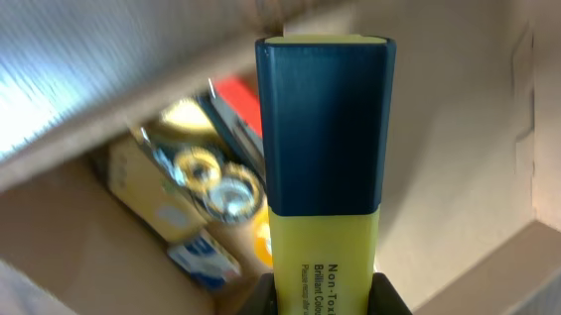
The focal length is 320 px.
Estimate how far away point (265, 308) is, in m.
0.07
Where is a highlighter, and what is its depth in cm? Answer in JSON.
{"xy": [325, 73], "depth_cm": 5.5}
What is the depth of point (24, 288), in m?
0.24
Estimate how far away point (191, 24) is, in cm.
19.3
